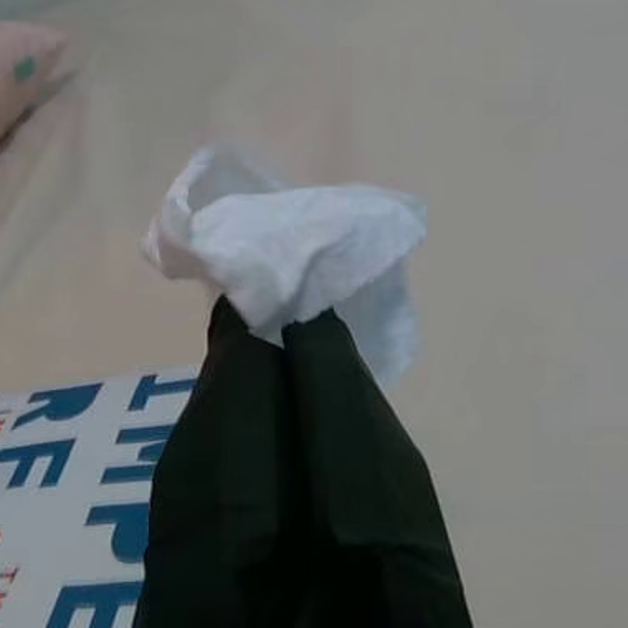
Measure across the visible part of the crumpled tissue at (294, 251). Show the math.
True span ≈ 4.2 cm
Edges: (163, 202), (409, 294)
Apparent span = sqrt((409 - 163)^2 + (294 - 202)^2) = 263 px
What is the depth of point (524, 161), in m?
0.341
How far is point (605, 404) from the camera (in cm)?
22.7
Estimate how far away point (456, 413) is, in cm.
24.4
